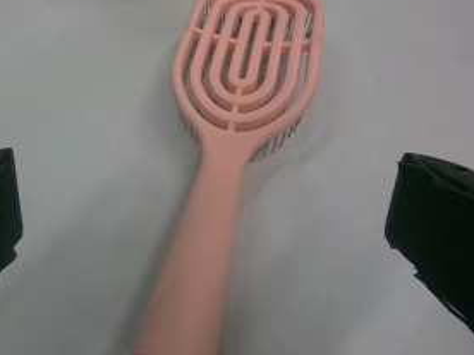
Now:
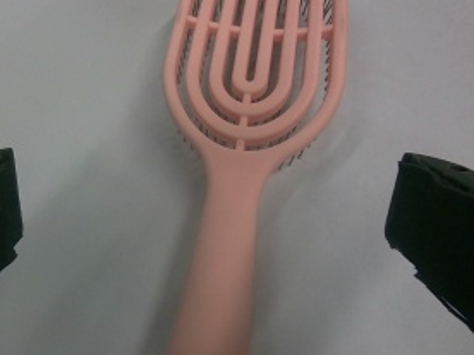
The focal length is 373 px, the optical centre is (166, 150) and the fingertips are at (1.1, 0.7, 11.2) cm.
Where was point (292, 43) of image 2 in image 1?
[278, 52]
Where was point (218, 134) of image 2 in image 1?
[214, 118]
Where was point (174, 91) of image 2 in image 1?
[180, 83]
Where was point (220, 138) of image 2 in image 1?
[215, 121]
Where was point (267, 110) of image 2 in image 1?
[254, 100]
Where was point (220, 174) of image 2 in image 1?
[212, 149]
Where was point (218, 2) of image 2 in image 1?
[221, 20]
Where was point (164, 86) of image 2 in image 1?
[171, 81]
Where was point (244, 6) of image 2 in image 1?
[241, 24]
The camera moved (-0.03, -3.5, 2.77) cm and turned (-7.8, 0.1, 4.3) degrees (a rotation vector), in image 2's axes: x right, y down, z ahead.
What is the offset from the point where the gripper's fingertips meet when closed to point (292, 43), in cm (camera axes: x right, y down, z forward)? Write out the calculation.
Same point in image 1: (278, 52)
Lens distortion: small
Without the rotation = (278, 52) rotated by (7.8, -0.1, -4.3) degrees = (273, -13)
Parallax in y = -13 − 43 = -56 px
Pixels from centre = -13 − 150 = -163 px
Depth = (focal length × move down − pixels from centre × move ahead) / parallax = (373 × (-3.5) − (-163) × 2.77) / (-56) = (-1305.5 − (-451.51)) / (-56) = -853.99 / (-56) = 15.2 cm
Right of the camera = (x − centre x) × depth / focal length = (292 − 166) × 15.2 / 373 = 5.1 cm
Down from the camera = (y − centre y) × depth / focal length = (43 − 150) × 15.2 / 373 = -4.4 cm
Offset = (right, down, depth) − fingertips = (5.1, -4.4, 15.2) − (1.1, 0.7, 11.2) = (4.0, -5.1, 4.0) cm
Between the fingers? no
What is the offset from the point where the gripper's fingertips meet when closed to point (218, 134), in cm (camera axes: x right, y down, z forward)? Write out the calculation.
Same point in image 1: (214, 118)
Lens distortion: small
Without the rotation = (214, 118) rotated by (7.8, -0.1, -4.3) degrees = (210, 62)
Parallax in y = 62 − 134 = -72 px
Pixels from centre = 62 − 150 = -88 px
Depth = (focal length × move down − pixels from centre × move ahead) / parallax = (373 × (-3.5) − (-88) × 2.77) / (-72) = (-1305.5 − (-243.76)) / (-72) = -1061.74 / (-72) = 14.7 cm
Right of the camera = (x − centre x) × depth / focal length = (218 − 166) × 14.7 / 373 = 2.0 cm
Down from the camera = (y − centre y) × depth / focal length = (134 − 150) × 14.7 / 373 = -0.6 cm
Offset = (right, down, depth) − fingertips = (2.0, -0.6, 14.7) − (1.1, 0.7, 11.2) = (0.9, -1.3, 3.5) cm
Between the fingers? no
